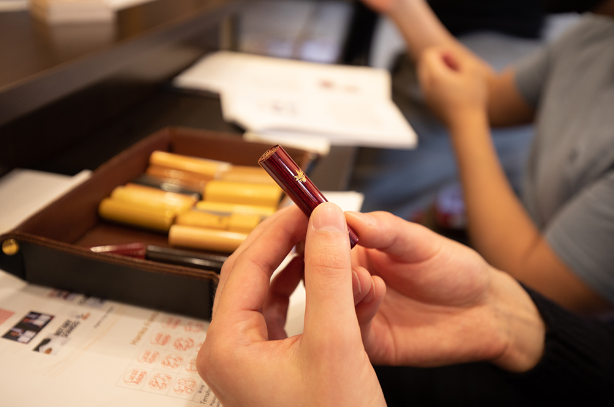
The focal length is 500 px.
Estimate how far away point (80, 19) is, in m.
0.417
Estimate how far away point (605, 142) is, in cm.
42.0
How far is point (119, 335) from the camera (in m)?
0.274
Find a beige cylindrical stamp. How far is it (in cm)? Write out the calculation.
Location: (219, 221)
Opposite edges: (176, 218), (259, 223)
Size in pixels = √((259 − 176)² + (223 − 218)²) = 83 px
Physical size ≈ 5.6 cm
Distance = focal length × physical size ÷ size in pixels = 500 × 5.6 ÷ 83 = 33.7 cm
